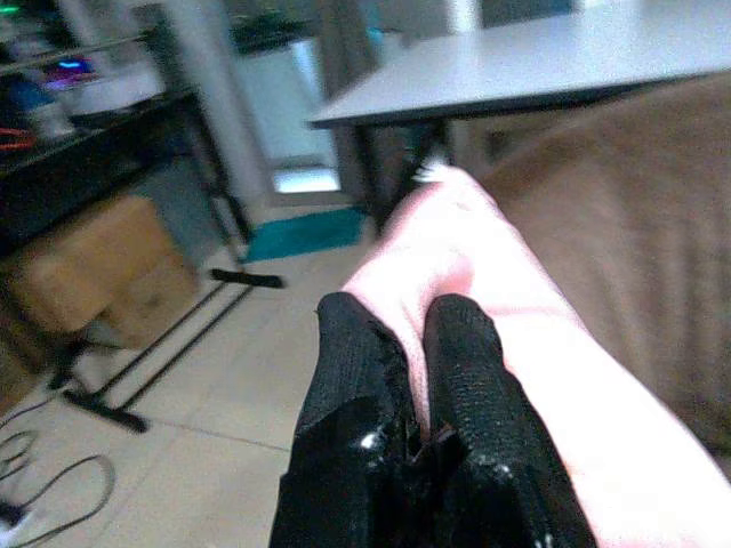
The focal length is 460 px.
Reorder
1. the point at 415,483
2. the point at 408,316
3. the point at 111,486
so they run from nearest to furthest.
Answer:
the point at 415,483, the point at 408,316, the point at 111,486

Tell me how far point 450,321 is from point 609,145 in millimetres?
480

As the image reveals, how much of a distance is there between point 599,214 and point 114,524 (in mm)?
1147

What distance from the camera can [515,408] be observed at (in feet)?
0.211

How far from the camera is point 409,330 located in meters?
0.080

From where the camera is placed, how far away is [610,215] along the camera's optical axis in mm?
459

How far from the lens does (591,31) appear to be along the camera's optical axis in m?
0.840

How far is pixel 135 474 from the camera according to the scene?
1115mm

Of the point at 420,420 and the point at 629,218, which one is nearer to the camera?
the point at 420,420

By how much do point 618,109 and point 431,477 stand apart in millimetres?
548

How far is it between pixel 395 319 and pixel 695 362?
1.640 feet

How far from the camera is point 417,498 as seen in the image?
0.063 metres

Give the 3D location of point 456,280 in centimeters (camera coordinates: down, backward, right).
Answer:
(0.3, -10.4, 2.0)

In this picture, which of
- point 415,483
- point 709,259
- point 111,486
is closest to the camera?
point 415,483

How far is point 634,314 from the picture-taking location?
456 millimetres

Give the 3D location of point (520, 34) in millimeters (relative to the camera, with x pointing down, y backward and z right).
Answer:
(-479, -954, 314)

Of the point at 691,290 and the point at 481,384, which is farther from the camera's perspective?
the point at 691,290

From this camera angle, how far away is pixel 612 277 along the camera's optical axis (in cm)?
45.3

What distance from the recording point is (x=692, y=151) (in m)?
0.451

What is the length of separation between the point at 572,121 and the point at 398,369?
532mm

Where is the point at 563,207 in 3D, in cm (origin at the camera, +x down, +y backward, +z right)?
(-6.1, -46.5, 19.6)

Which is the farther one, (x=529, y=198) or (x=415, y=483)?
(x=529, y=198)

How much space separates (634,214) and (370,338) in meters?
0.467
